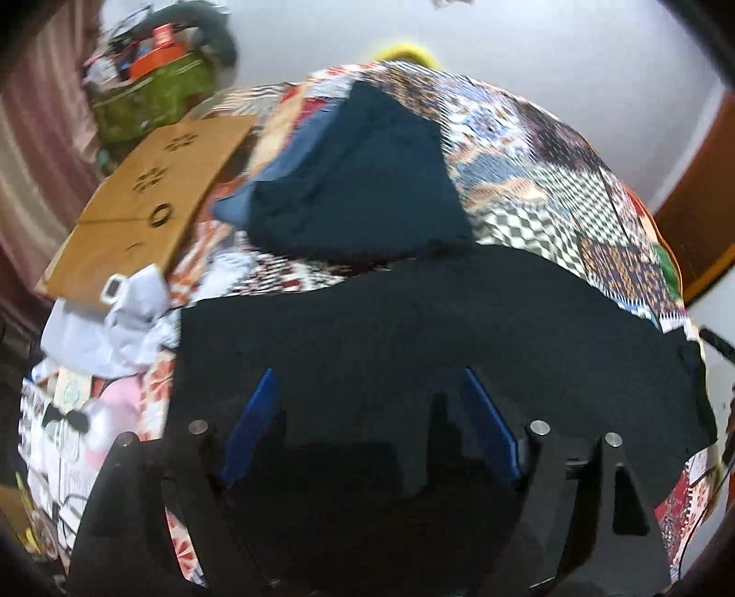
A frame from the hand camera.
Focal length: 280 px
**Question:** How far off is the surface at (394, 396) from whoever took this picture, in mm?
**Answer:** 161 mm

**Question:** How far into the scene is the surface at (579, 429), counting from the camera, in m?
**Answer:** 0.128 m

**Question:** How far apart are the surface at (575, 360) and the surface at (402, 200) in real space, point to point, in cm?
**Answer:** 25.5 cm

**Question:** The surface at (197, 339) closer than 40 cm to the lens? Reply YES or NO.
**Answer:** YES

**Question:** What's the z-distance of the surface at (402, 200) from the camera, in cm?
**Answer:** 32.5 cm

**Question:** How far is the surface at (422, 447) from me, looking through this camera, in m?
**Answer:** 0.138 m

